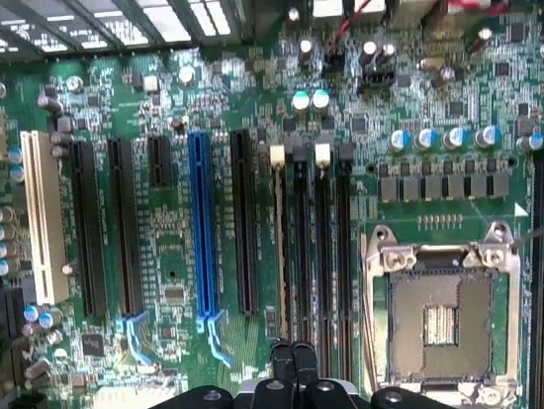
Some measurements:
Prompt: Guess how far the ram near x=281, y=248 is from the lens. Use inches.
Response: ~7.3 inches

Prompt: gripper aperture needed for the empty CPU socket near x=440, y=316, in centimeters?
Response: ~4.8 centimeters

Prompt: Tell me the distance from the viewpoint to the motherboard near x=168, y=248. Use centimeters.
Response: ~20.2 centimeters

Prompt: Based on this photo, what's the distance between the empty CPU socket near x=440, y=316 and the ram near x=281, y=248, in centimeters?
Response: ~8.7 centimeters

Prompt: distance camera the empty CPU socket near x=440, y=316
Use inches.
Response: ~7.6 inches

